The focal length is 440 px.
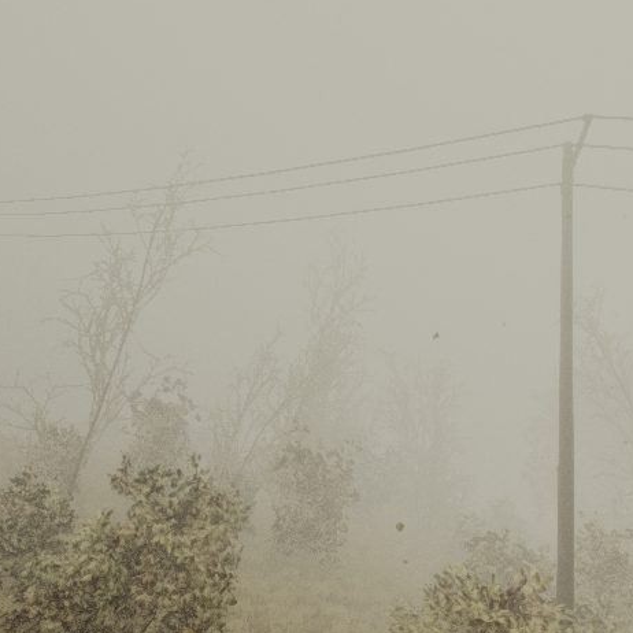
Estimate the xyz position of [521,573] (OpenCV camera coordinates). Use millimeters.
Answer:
(2752, 3465, 6325)

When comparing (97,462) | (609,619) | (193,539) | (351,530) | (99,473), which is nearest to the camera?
(193,539)

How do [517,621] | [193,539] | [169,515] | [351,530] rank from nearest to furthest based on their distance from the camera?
1. [517,621]
2. [193,539]
3. [169,515]
4. [351,530]

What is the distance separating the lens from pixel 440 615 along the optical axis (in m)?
6.57

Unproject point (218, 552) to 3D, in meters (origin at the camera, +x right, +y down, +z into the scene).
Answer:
(-1.77, 4.20, 8.04)

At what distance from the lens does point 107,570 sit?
7264 millimetres

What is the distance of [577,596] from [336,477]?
712 centimetres

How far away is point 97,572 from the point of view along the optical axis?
7.68 meters

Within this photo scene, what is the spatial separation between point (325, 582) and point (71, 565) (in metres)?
7.77

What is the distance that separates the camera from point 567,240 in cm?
1025

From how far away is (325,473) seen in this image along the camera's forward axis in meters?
16.2

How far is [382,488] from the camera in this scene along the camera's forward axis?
973 inches

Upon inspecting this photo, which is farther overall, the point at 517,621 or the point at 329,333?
the point at 329,333

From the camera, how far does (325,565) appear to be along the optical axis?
16.6 meters

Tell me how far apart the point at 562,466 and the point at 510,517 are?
22261 mm

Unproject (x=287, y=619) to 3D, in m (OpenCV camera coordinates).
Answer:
(-0.70, 6.79, 10.30)

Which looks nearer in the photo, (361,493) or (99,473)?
(99,473)

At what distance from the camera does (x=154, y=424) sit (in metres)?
17.6

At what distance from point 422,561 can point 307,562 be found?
6.56m

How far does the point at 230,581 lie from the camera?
7.61 metres

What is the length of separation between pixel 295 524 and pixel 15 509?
8275 mm

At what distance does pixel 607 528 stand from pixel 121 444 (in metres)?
34.2
